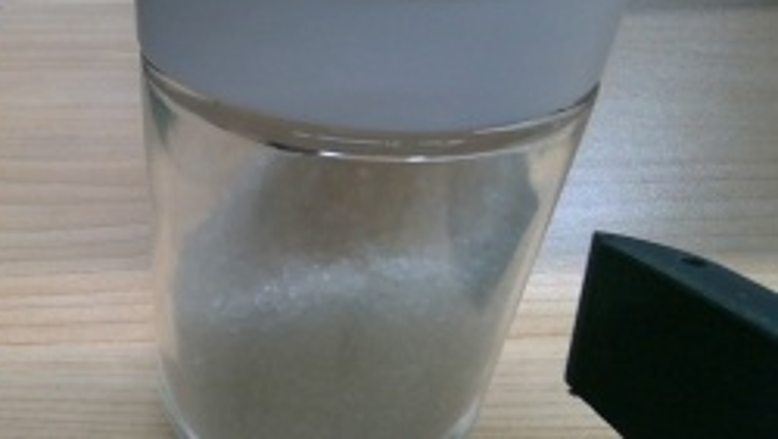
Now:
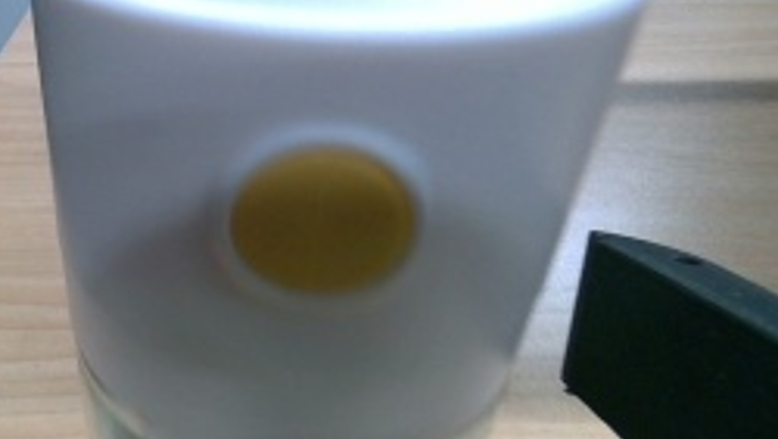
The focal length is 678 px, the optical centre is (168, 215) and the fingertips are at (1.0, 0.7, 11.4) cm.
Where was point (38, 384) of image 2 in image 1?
[71, 249]
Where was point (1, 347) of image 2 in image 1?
[30, 219]
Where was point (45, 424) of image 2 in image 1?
[81, 282]
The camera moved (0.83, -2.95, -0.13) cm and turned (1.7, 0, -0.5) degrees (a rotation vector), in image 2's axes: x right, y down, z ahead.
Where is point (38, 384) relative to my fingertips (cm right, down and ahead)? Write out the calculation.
In image 1: (71, 249)
Lens distortion: small
Corrected for the turn = (71, 249) rotated by (-1.7, 0, 0.5) degrees = (70, 268)
Disparity in y = 268 - 384 = -116 px
Pixels from centre = 268 - 215 = 53 px
Depth = (focal length * move down - pixels from centre * move ahead) / disparity = (678 * (-2.95) - 53 * (-0.13)) / (-116) = (-2000.1 - (-6.89)) / (-116) = -1993.21 / (-116) = 17.2 cm
Right of the camera = (x - centre x) * depth / focal length = (38 - 168) * 17.2 / 678 = -3.3 cm
Down from the camera = (y - centre y) * depth / focal length = (384 - 215) * 17.2 / 678 = 4.3 cm
Offset = (right, down, depth) - fingertips = (-3.3, 4.3, 17.2) - (1.0, 0.7, 11.4) = (-4.3, 3.6, 5.8) cm
Between the fingers? no
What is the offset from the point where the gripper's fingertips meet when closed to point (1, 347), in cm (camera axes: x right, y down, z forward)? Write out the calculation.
In image 1: (30, 219)
Lens distortion: small
Corrected for the turn = (30, 219) rotated by (-1.7, 0, 0.5) degrees = (30, 238)
Disparity in y = 238 - 347 = -109 px
Pixels from centre = 238 - 215 = 23 px
Depth = (focal length * move down - pixels from centre * move ahead) / disparity = (678 * (-2.95) - 23 * (-0.13)) / (-109) = (-2000.1 - (-2.99)) / (-109) = -1997.11 / (-109) = 18.3 cm
Right of the camera = (x - centre x) * depth / focal length = (1 - 168) * 18.3 / 678 = -4.5 cm
Down from the camera = (y - centre y) * depth / focal length = (347 - 215) * 18.3 / 678 = 3.6 cm
Offset = (right, down, depth) - fingertips = (-4.5, 3.6, 18.3) - (1.0, 0.7, 11.4) = (-5.5, 2.9, 6.9) cm
Between the fingers? no
